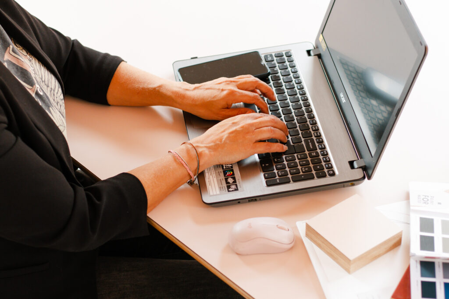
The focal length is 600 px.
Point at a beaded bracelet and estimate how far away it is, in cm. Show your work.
Location: (197, 164)
Endpoints: (190, 142), (194, 183)
Apparent size = sqrt((194 - 190)**2 + (183 - 142)**2) = 41 px
Real size ~ 6.9 cm
Distance = focal length * real size / apparent size = 600 * 6.9 / 41 = 101.0 cm
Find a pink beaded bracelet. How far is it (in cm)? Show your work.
Location: (183, 164)
Endpoints: (170, 149), (194, 179)
Apparent size = sqrt((194 - 170)**2 + (179 - 149)**2) = 38 px
Real size ~ 6.3 cm
Distance = focal length * real size / apparent size = 600 * 6.3 / 38 = 99.5 cm
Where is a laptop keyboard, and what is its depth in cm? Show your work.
Location: (298, 126)
Endpoints: (282, 52), (301, 180)
Apparent size = sqrt((301 - 282)**2 + (180 - 52)**2) = 129 px
Real size ~ 22.6 cm
Distance = focal length * real size / apparent size = 600 * 22.6 / 129 = 105.1 cm
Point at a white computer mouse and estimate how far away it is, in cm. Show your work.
Location: (261, 236)
Endpoints: (229, 237), (294, 234)
Apparent size = sqrt((294 - 229)**2 + (237 - 234)**2) = 65 px
Real size ~ 9.9 cm
Distance = focal length * real size / apparent size = 600 * 9.9 / 65 = 91.4 cm
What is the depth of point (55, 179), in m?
0.893
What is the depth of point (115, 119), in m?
1.126
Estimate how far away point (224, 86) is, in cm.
109.9
